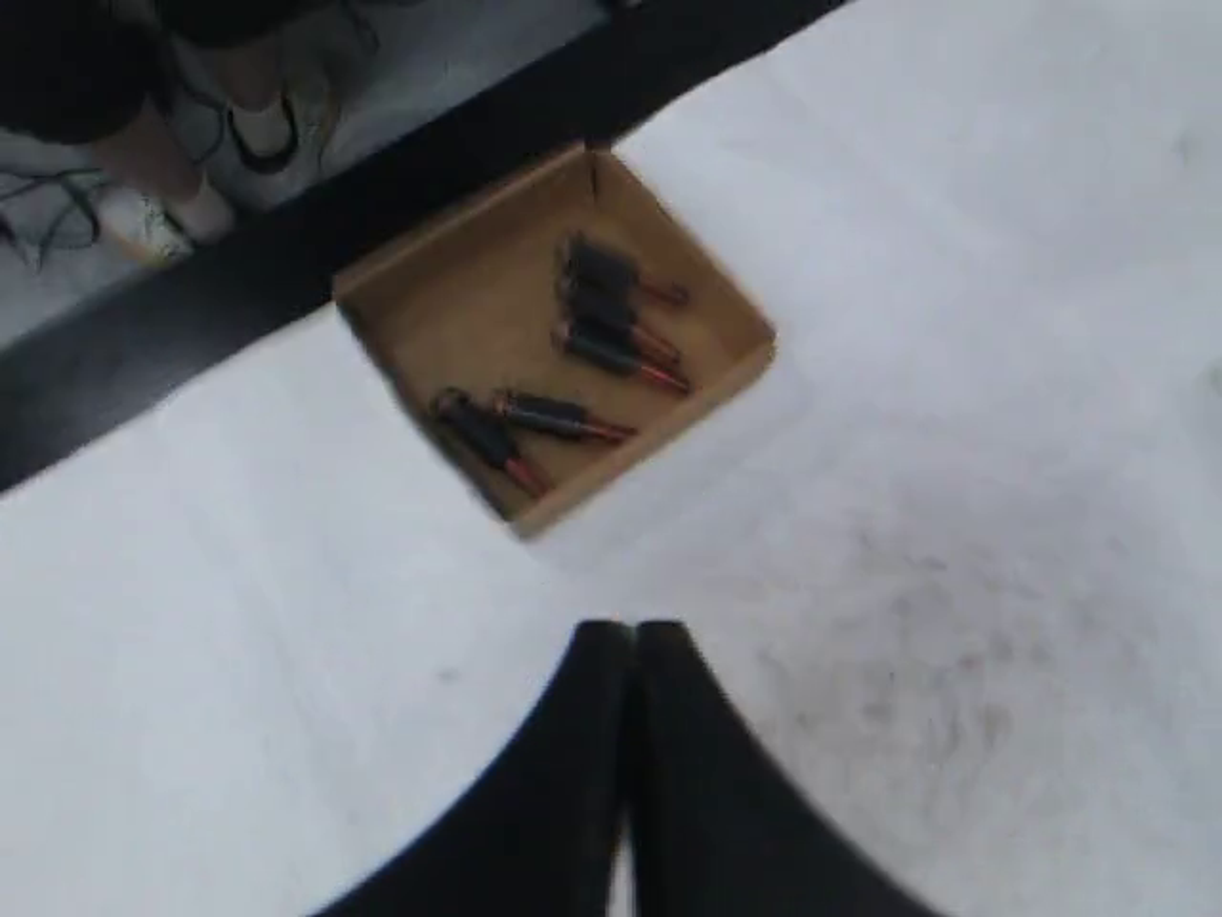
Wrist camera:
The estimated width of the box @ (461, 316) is 16.6 cm.
